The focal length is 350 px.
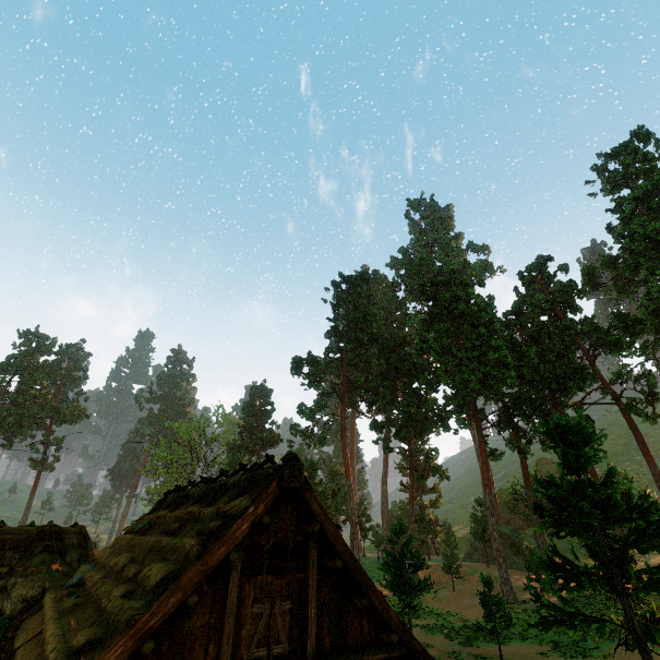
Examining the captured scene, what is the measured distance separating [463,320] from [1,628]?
3749 centimetres

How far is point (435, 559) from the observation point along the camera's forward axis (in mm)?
41608

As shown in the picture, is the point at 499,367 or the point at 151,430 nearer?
the point at 499,367

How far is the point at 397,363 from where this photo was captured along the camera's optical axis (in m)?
38.2

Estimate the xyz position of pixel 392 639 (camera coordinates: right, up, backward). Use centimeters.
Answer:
(157, -780, -874)

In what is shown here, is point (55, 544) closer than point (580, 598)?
Yes

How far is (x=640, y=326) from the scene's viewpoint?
2903cm

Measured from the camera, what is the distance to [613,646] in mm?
17949

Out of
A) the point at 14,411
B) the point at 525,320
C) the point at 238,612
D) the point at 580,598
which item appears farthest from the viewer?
the point at 14,411

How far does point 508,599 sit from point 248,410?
38.2m

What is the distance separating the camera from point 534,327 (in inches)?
1333

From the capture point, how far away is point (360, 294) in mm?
47810

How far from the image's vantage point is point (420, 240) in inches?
2472

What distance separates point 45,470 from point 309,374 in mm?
50424

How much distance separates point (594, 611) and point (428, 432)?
15.5 meters

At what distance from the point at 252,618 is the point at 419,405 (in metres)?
30.7

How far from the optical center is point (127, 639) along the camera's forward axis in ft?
19.6

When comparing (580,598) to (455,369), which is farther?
(455,369)

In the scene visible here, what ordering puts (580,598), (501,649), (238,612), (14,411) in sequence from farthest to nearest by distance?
(14,411)
(580,598)
(501,649)
(238,612)

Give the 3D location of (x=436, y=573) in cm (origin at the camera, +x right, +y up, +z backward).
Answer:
(1010, -2291, -3272)

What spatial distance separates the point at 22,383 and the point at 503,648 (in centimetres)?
7586

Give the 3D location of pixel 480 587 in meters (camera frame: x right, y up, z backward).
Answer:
(13.03, -22.24, -30.01)

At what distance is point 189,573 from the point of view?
687 cm
